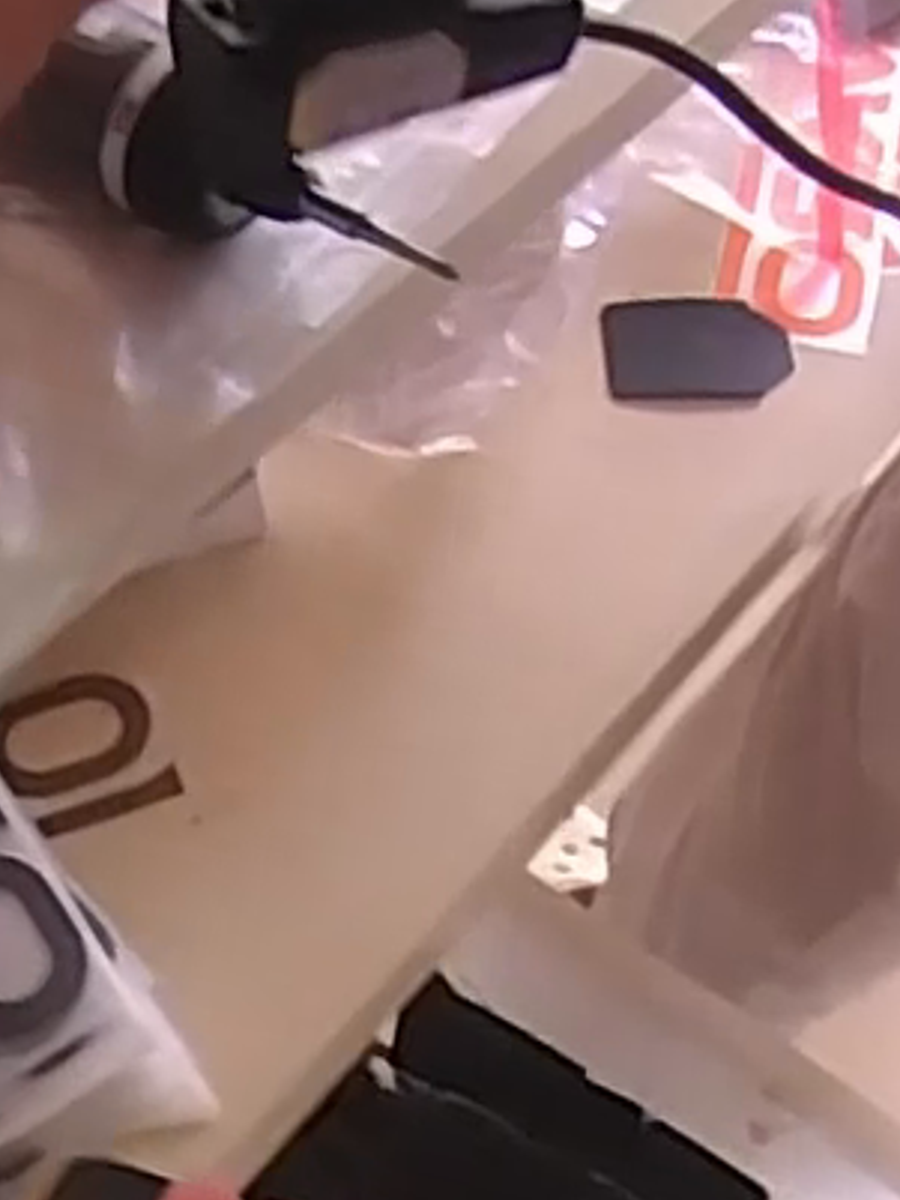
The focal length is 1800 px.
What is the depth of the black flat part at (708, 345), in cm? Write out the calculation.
Endpoints: (602, 351), (793, 351)
Actual size ≈ 9.1 cm
Size in the image = 793 - 602 = 191 px
Depth = focal length × actual size / size in the image = 1800 × 9.1 / 191 = 85.8 cm
